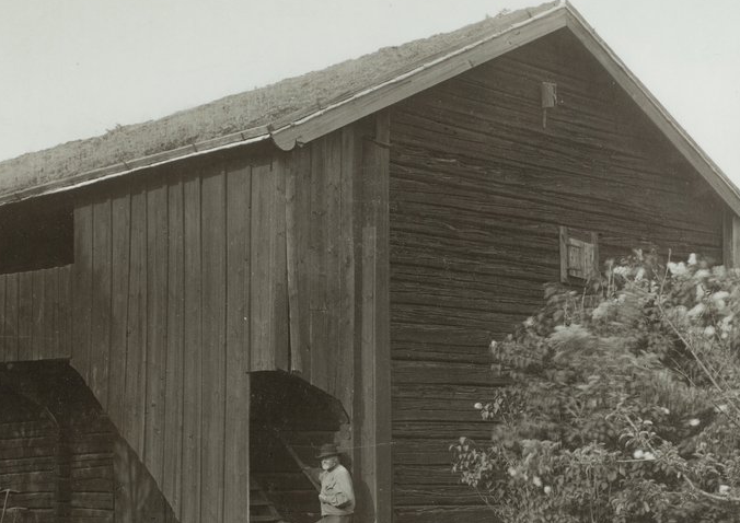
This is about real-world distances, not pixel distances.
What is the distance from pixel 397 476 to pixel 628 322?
3219 millimetres

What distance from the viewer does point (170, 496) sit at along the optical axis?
508 inches

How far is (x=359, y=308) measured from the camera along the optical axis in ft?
43.6

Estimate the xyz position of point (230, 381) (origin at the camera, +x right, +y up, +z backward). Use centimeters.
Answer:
(-148, -127, -1258)

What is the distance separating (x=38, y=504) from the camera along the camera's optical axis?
1665 cm

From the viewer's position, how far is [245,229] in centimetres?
1275

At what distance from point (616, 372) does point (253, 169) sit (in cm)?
435

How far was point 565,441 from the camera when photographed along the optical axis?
1228 centimetres

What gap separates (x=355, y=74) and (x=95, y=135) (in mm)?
5724

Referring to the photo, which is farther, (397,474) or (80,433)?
(80,433)

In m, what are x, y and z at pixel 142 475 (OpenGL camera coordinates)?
(-2.92, -2.75, -15.16)

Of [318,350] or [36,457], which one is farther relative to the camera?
[36,457]

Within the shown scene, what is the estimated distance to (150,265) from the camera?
1360 cm

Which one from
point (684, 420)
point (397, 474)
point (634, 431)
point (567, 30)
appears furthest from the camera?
point (567, 30)

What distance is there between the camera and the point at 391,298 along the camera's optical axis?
1373 centimetres

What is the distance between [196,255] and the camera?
1319 cm

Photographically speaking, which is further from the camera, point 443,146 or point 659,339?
point 443,146

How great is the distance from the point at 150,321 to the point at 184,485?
1.93m

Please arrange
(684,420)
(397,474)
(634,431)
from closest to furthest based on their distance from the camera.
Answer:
1. (634,431)
2. (684,420)
3. (397,474)

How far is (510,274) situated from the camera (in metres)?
15.1

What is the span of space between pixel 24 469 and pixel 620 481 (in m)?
9.52

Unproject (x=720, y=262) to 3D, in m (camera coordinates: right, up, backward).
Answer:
(5.06, -0.02, -17.62)

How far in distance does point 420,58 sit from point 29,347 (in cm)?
595
